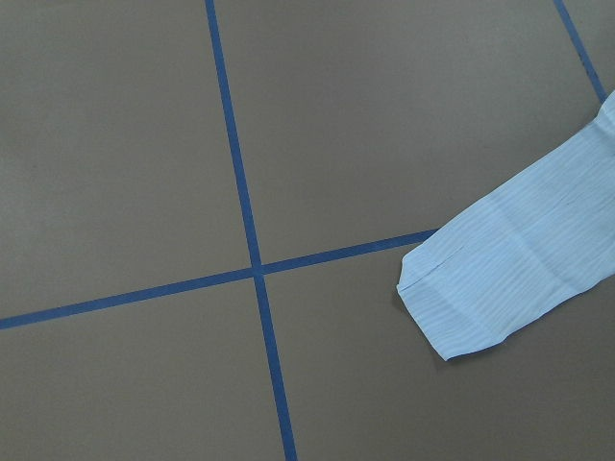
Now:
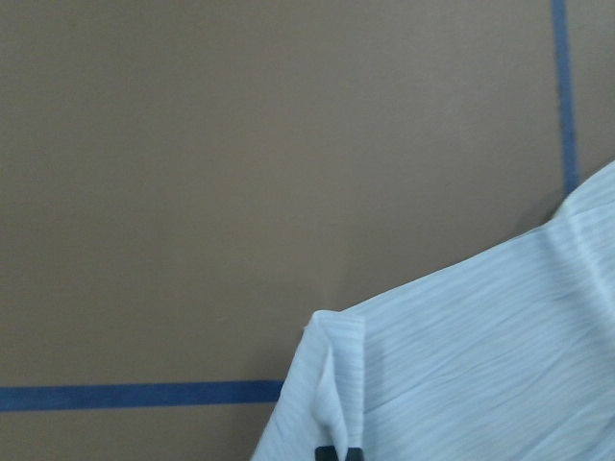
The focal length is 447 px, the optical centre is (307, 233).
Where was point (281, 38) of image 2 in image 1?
[433, 75]
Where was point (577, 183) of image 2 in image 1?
[605, 97]
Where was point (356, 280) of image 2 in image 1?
[507, 169]
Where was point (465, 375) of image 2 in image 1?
[577, 198]
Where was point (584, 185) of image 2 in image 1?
[610, 97]
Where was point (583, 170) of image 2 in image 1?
[607, 90]
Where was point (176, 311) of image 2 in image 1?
[431, 200]
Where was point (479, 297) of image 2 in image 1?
[572, 162]
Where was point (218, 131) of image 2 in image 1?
[421, 122]
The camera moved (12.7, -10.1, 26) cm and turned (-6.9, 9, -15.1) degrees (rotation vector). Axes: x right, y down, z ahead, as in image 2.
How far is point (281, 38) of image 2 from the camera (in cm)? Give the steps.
Same point in image 1: (433, 75)
Lens distortion: small
Corrected for the turn = (433, 75) rotated by (6.9, -9, 15.1) degrees = (408, 50)
Shift in x = 408 - 281 = 127 px
Pixels from centre = 408 - 307 = 101 px
Depth = (focal length * move right - pixels from centre * move ahead) / shift = (447 * 12.7 - 101 * 26) / 127 = (5676.9 - 2626) / 127 = 3050.9 / 127 = 24.0 cm
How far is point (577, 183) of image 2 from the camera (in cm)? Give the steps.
Same point in image 1: (605, 97)
Lens distortion: small
Corrected for the turn = (605, 97) rotated by (6.9, -9, 15.1) degrees = (550, 122)
Shift in y = 122 - 183 = -61 px
Pixels from centre = 122 - 233 = -111 px
Depth = (focal length * move down - pixels from centre * move ahead) / shift = (447 * (-10.1) - (-111) * 26) / (-61) = (-4514.7 - (-2886)) / (-61) = -1628.7 / (-61) = 26.7 cm
